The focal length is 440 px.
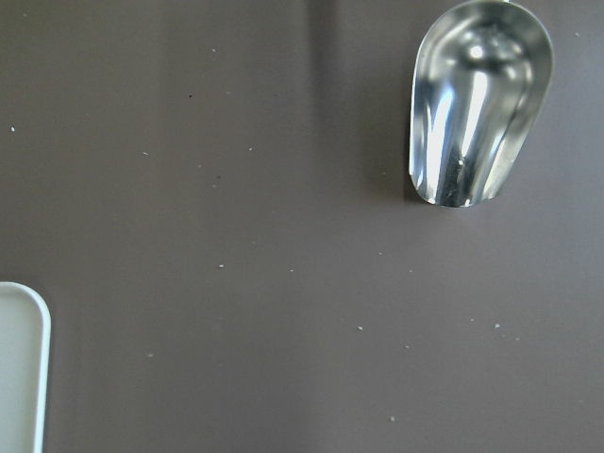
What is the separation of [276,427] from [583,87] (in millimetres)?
364

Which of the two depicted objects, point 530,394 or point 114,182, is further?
point 114,182

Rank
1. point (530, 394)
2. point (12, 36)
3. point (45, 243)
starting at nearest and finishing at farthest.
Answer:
point (530, 394) → point (45, 243) → point (12, 36)

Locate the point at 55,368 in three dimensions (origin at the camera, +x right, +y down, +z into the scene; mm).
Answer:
(-191, 110, 335)

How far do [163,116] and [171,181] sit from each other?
0.056 m

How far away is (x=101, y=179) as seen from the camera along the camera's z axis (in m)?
0.355

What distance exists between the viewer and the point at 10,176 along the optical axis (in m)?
0.357

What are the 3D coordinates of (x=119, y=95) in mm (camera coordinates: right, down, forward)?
(-153, -108, 364)

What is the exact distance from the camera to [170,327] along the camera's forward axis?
337mm

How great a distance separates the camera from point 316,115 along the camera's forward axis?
357mm

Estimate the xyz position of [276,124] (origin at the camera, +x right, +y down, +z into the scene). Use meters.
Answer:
(-0.022, -0.083, 0.358)

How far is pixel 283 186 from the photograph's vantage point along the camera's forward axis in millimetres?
350

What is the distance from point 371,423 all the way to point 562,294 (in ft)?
0.574

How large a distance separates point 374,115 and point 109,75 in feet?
0.736

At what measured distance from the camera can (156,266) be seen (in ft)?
1.128

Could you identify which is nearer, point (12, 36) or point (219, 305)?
point (219, 305)

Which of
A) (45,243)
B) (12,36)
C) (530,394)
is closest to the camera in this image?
(530,394)

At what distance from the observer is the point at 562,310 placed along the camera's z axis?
0.332 metres

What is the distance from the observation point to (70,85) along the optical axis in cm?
36.7

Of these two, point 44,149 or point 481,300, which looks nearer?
point 481,300

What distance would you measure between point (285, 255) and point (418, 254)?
0.341ft

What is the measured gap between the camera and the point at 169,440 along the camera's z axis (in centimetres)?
32.6

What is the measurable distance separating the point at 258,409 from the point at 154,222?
16.6 cm
